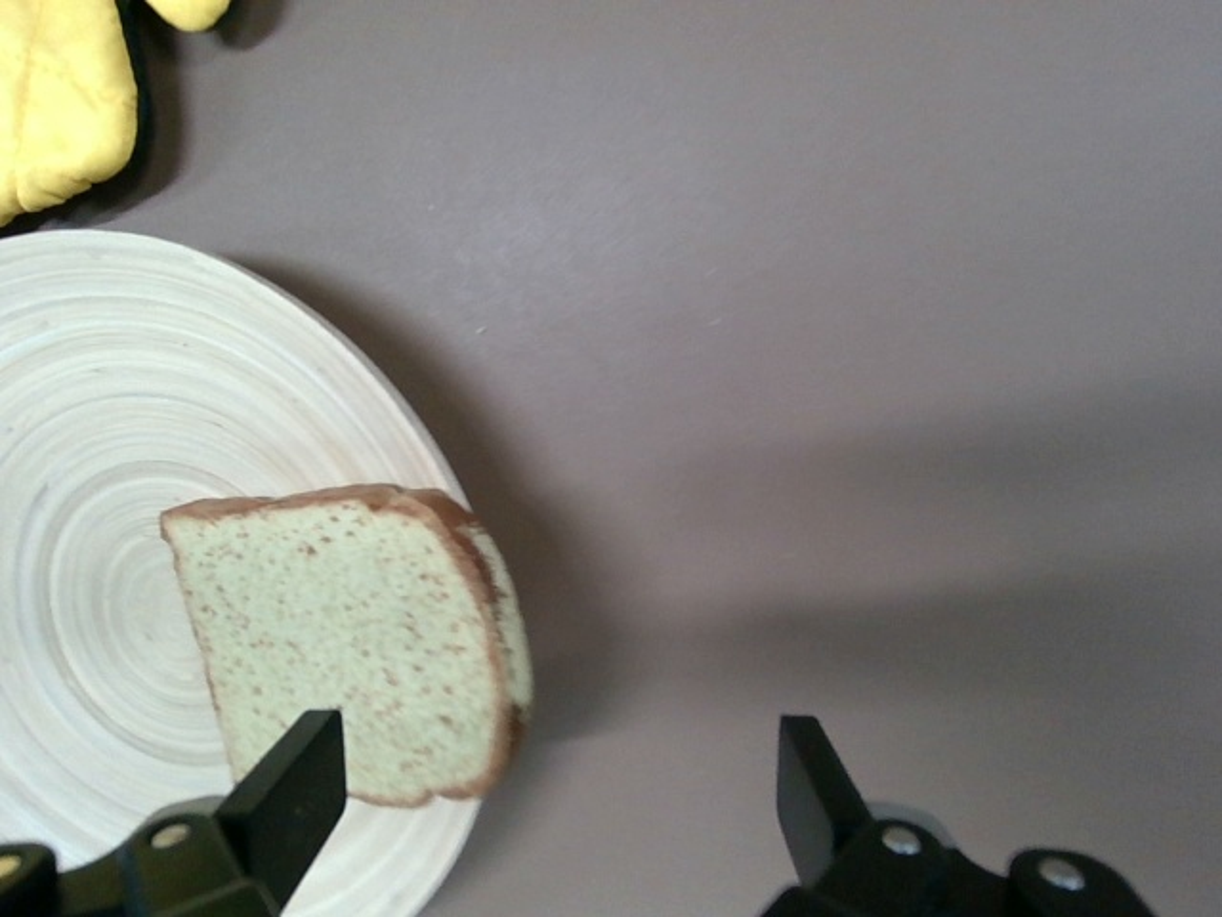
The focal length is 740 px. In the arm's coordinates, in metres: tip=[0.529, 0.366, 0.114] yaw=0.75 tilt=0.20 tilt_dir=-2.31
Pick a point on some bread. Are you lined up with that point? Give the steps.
Bread: pixel (363, 600)
Where the gripper would land: (643, 583)
Gap right in the picture ≈ -0.084 m
Gap up in the picture ≈ 0.006 m, ignoring height (the point only appears below the landing spot because of the viewpoint)
Picture right, in the arm's axes = (cos(yaw), sin(yaw)) = (cos(0.75), sin(0.75)) = (0.732, 0.682)
Picture up, in the arm's axes = (-sin(yaw), cos(yaw)) = (-0.682, 0.732)
Move = gap right * picture right + gap up * picture up = -0.084 * (0.732, 0.682) + 0.006 * (-0.682, 0.732) = (-0.066, -0.053) m
Target = tip + move = (0.529, 0.366) + (-0.066, -0.053) = (0.463, 0.313) m
Distance to move = sqrt((-0.066)^2 + (-0.053)^2) = 0.085 m
Lined up (within 0.02 m)? 0.085 >= 0.02, so no
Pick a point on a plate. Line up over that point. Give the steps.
Plate: pixel (167, 381)
Where the gripper would land: (643, 583)
Gap right in the picture ≈ -0.174 m
Gap up in the picture ≈ 0.077 m
Picture right, in the arm's axes = (cos(yaw), sin(yaw)) = (cos(0.75), sin(0.75)) = (0.732, 0.682)
Picture up, in the arm's axes = (-sin(yaw), cos(yaw)) = (-0.682, 0.732)
Move = gap right * picture right + gap up * picture up = -0.174 * (0.732, 0.682) + 0.077 * (-0.682, 0.732) = (-0.180, -0.062) m
Target = tip + move = (0.529, 0.366) + (-0.180, -0.062) = (0.349, 0.304) m
Distance to move = sqrt((-0.180)^2 + (-0.062)^2) = 0.190 m
Lined up before the move (within 0.02 m)? 0.190 >= 0.02, so no
